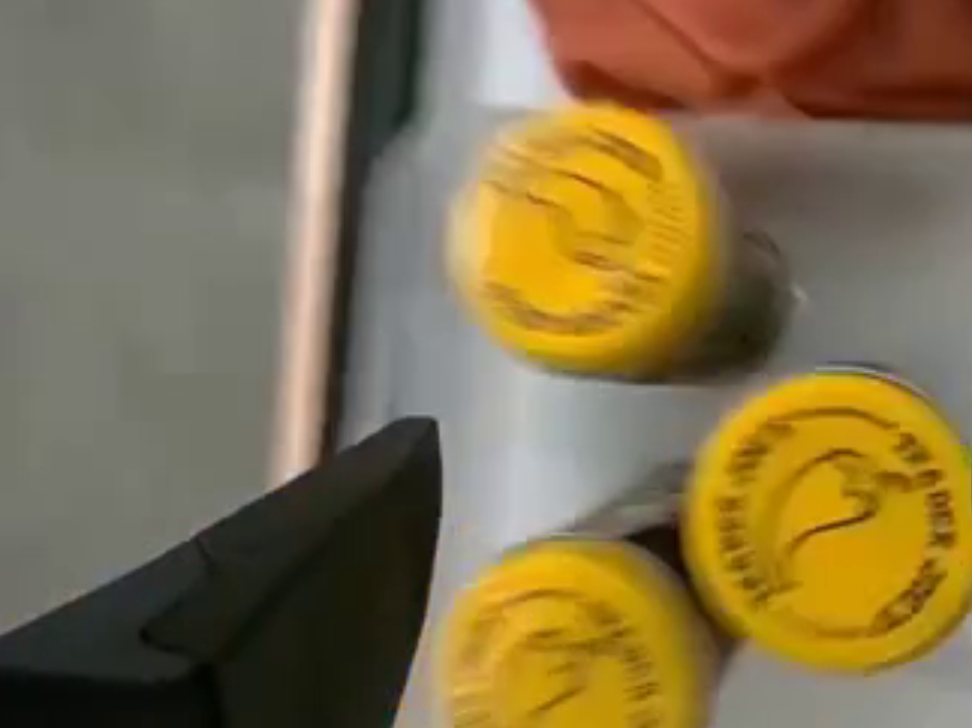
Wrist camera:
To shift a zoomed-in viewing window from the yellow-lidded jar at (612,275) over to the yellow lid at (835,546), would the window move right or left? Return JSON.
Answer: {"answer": "right"}
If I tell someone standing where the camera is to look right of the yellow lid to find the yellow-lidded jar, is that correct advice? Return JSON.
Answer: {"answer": "no"}
